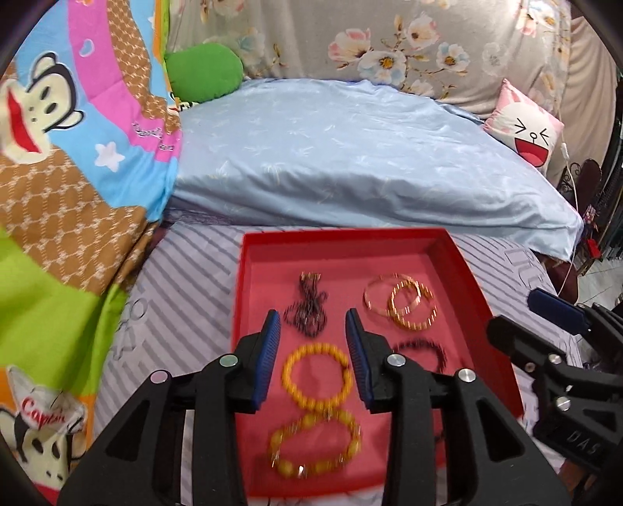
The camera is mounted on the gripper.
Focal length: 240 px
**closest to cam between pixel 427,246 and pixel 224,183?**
It looks like pixel 427,246 is nearer.

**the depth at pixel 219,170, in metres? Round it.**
I'd say 0.35 m.

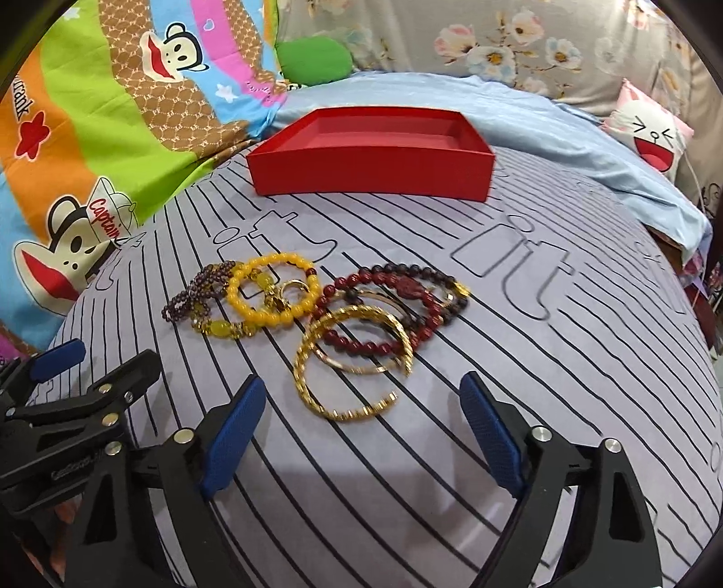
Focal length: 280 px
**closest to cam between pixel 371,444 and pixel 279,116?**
It looks like pixel 371,444 is nearer.

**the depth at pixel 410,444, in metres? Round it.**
I'd say 0.11 m.

